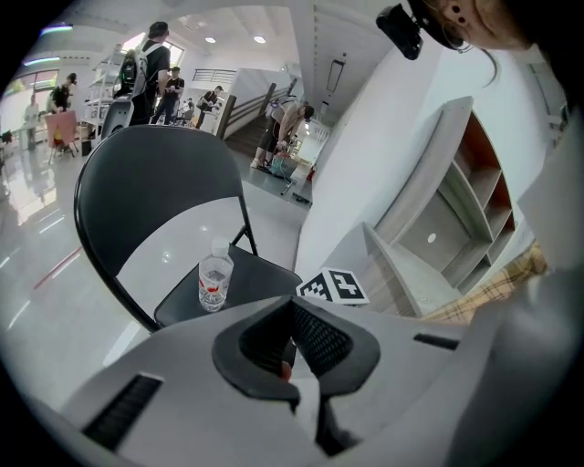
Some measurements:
In this image, the depth of the spot at pixel (237,180) is roughly 43.6 cm.
From the lens, the spot at pixel (183,267) is about 78.7 cm away.
Relative to the camera, the spot at pixel (416,260) sits at a depth of 41.6 cm.
The depth of the spot at pixel (401,126) is 38.0 cm.
The photo places the spot at pixel (232,233) at a depth of 124.8 cm.
